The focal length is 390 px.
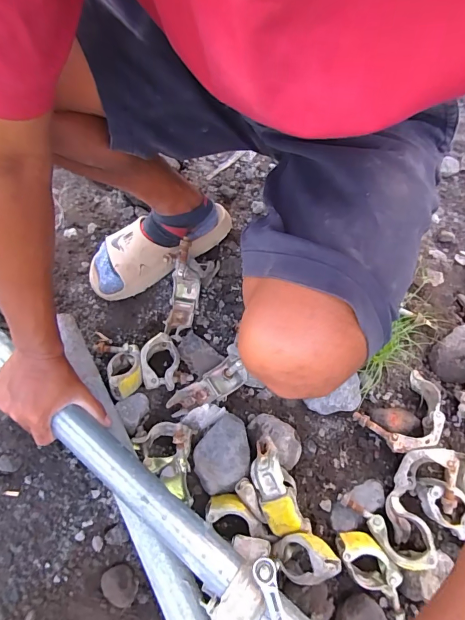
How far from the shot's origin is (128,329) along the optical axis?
26.21 inches

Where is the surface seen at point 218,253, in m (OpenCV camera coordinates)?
(-0.025, -0.105, 0.726)

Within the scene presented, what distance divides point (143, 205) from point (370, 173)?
52.5 centimetres

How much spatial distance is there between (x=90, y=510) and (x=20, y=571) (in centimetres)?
10.1

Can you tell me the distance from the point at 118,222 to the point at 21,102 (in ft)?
1.610

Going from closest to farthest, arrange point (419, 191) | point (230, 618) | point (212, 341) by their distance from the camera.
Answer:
point (419, 191) → point (230, 618) → point (212, 341)

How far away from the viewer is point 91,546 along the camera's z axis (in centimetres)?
50.7

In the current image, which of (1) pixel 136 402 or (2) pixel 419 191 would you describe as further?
(1) pixel 136 402

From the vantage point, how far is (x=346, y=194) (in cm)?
35.5

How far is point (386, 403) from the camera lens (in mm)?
610

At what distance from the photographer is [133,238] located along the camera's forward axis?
26.05 inches

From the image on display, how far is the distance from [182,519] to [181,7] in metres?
0.479

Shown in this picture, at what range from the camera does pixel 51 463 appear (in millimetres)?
552

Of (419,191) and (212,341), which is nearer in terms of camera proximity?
(419,191)

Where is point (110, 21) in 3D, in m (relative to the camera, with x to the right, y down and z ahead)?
(-0.110, -0.260, 0.354)

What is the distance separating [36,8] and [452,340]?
0.672 metres

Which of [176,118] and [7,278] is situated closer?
[7,278]

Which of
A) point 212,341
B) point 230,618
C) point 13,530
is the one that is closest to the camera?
point 230,618

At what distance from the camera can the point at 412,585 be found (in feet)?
1.651

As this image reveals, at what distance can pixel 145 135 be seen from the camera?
44.0 cm

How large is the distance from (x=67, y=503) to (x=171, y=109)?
0.525m

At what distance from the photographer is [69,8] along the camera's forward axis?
269mm

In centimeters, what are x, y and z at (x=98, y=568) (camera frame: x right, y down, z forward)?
(-17.5, 33.8, 49.9)
